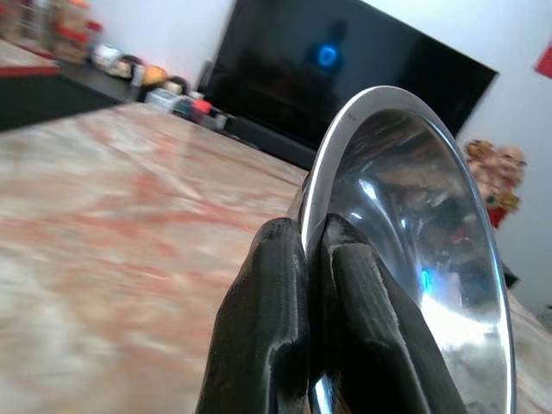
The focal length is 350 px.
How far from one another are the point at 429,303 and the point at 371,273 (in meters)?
0.148

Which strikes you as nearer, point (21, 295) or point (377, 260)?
point (377, 260)

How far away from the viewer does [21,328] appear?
0.223 meters

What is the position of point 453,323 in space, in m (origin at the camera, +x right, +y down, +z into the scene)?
(0.094, 0.062, 0.189)

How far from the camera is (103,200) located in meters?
0.395

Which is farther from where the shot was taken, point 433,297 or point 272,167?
point 272,167

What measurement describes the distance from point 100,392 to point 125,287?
9.6 cm

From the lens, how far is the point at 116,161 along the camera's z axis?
0.498m

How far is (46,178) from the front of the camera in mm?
384

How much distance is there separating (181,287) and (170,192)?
0.199 m

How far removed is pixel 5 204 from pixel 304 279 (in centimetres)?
36.0

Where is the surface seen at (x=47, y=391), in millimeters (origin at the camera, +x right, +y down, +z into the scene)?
(-131, 103, 197)

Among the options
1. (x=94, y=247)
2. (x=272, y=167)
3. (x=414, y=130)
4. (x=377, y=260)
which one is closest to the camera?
(x=377, y=260)

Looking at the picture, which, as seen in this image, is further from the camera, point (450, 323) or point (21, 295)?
point (21, 295)

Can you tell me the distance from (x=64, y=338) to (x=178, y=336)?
0.077 metres

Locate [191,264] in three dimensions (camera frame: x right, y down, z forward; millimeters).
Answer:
(-89, 58, 359)

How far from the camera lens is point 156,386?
0.742 feet

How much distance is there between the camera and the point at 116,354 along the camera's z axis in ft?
0.769

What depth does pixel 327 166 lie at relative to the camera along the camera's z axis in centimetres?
9.3

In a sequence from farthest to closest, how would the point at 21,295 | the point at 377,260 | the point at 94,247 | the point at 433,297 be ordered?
1. the point at 94,247
2. the point at 21,295
3. the point at 433,297
4. the point at 377,260

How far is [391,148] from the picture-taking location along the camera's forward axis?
16.0 cm

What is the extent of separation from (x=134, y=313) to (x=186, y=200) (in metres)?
0.235

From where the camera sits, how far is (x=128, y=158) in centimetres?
52.9
